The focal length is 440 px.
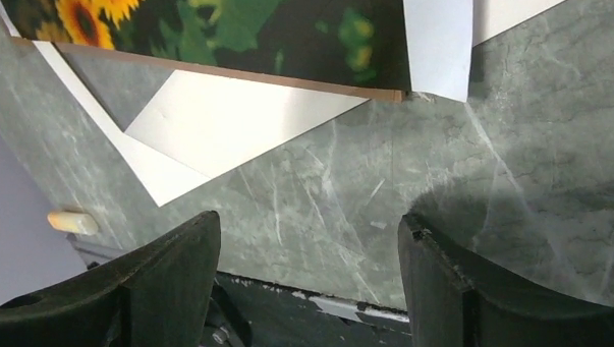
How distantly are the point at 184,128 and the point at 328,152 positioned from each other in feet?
0.307

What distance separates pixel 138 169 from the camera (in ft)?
0.967

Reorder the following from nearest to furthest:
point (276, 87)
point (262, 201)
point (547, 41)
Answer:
point (547, 41), point (276, 87), point (262, 201)

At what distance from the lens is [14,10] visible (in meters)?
0.263

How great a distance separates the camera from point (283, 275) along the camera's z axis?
240mm

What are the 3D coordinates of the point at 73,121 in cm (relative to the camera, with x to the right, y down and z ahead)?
(-17.1, -3.8, 32.9)

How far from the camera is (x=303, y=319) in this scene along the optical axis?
25.0 centimetres

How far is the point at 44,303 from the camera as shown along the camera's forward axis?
0.243 feet

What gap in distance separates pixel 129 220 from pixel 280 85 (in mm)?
271

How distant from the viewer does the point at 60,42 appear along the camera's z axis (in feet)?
0.833

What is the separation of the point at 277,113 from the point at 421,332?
9.1 cm

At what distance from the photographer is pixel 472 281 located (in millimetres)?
84

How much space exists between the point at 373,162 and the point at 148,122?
0.149 metres

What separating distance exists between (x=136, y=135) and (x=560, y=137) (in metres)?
0.231

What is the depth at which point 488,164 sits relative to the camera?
0.117 m

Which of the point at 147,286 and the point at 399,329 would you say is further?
the point at 399,329

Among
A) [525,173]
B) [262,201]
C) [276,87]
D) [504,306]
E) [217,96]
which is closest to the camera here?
[504,306]

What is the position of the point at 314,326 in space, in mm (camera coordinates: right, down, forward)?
(4, 85, 246)

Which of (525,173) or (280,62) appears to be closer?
(525,173)

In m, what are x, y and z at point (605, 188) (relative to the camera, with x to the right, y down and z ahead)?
(0.070, 0.004, 0.099)

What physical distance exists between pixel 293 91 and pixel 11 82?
0.341 m

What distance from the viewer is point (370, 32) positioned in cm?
11.4
